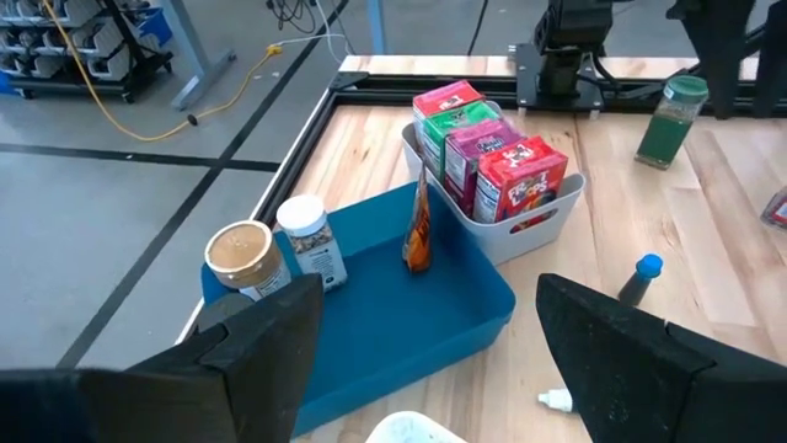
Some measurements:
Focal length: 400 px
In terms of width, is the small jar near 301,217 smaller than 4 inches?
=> Yep
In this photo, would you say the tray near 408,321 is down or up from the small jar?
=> Down
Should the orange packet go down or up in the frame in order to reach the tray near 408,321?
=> Down
